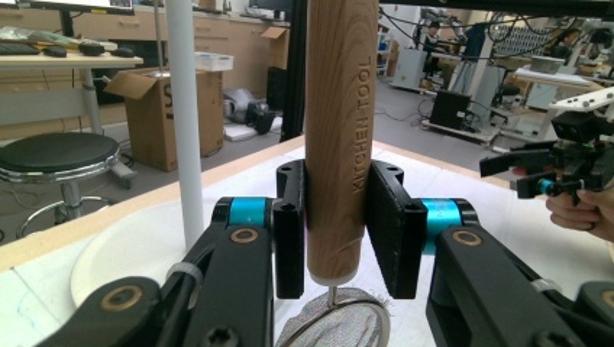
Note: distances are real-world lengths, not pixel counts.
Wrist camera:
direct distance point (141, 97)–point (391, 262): 1713mm
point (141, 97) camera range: 1524mm
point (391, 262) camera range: 78mm
